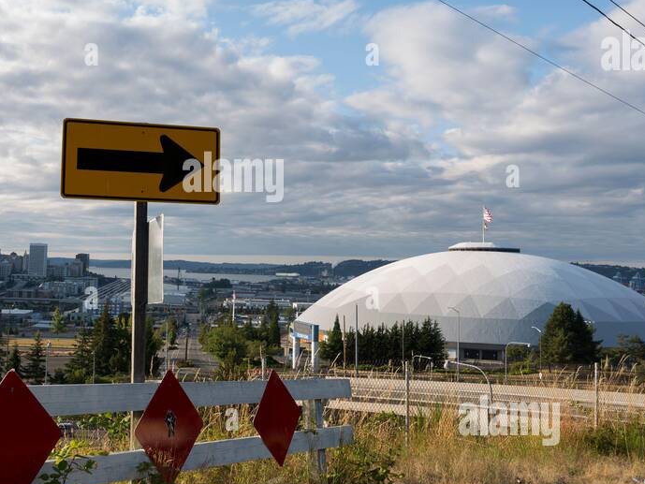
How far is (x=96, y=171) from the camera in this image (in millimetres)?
4881

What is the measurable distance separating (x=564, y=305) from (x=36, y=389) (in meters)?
60.6

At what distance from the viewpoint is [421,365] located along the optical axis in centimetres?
5977

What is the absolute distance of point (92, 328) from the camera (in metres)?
47.0

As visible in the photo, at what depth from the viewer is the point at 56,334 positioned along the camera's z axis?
68.1m

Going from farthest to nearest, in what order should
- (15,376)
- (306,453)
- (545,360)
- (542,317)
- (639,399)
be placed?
1. (542,317)
2. (545,360)
3. (639,399)
4. (306,453)
5. (15,376)

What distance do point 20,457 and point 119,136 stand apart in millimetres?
2321

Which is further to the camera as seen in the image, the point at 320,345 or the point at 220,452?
the point at 320,345

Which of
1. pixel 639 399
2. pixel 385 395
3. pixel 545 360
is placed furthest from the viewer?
pixel 545 360

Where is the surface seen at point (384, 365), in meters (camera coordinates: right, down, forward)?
(4.77, 9.95, 57.60)

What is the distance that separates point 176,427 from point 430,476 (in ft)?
12.0

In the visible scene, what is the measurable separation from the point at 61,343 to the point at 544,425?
67165 millimetres

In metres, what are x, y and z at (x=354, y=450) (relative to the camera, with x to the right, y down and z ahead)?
(0.28, 1.97, 6.73)

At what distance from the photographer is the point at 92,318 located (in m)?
68.9

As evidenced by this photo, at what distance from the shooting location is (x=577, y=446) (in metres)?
10.6

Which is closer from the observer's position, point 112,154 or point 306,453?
point 112,154

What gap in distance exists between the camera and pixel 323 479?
616cm

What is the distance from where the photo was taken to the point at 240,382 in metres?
5.68

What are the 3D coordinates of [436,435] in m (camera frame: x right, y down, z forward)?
(1.48, 2.58, 9.65)

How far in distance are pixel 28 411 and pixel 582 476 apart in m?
6.93

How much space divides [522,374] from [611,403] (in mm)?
36700

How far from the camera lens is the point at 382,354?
61.2 meters

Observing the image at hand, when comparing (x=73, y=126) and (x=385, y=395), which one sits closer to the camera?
(x=73, y=126)
